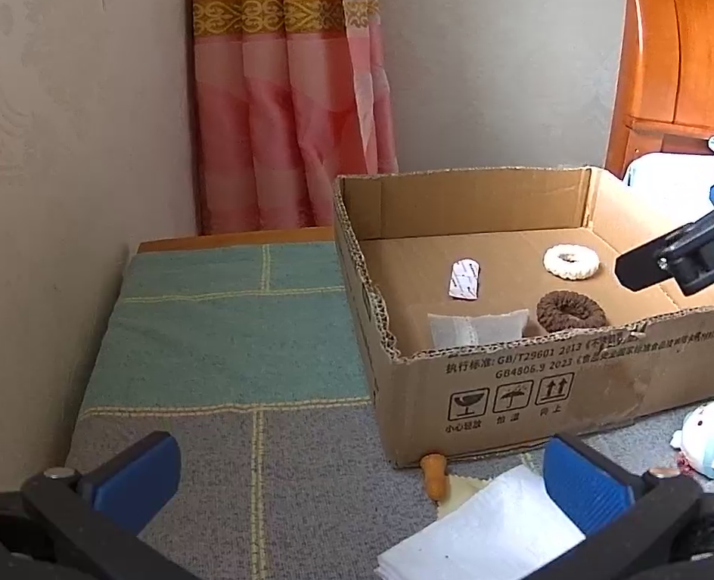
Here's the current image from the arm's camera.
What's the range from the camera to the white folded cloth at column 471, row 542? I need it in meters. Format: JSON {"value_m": 0.228}
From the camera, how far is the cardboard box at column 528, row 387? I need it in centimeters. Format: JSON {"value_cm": 26.9}
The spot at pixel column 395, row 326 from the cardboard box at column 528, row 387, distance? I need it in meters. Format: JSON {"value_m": 0.115}
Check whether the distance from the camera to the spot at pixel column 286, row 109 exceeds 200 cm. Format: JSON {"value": false}
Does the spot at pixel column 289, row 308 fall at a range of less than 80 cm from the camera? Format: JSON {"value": true}
